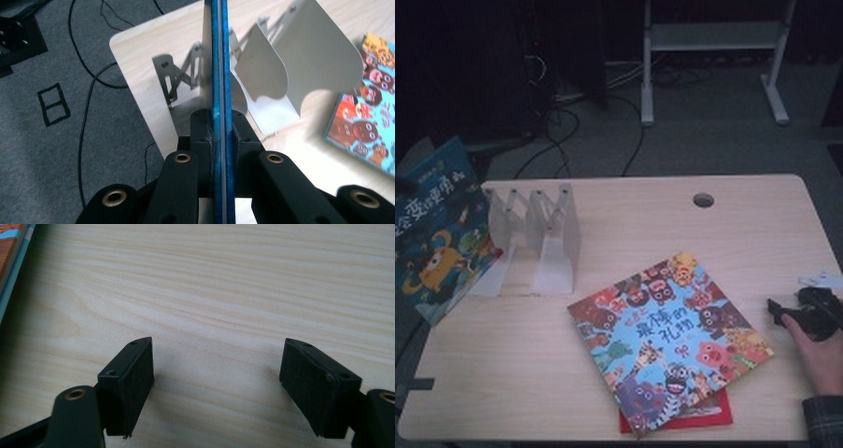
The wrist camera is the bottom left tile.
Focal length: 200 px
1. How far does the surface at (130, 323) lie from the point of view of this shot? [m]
Close to 0.123 m.
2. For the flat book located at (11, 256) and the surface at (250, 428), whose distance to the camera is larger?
The flat book located at (11, 256) is farther.
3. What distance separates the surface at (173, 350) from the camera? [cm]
11.3 cm or so.
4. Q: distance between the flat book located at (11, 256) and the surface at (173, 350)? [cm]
That's roughly 10.6 cm.
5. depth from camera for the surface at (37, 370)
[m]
0.107 m.
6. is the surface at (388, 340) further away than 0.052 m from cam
yes
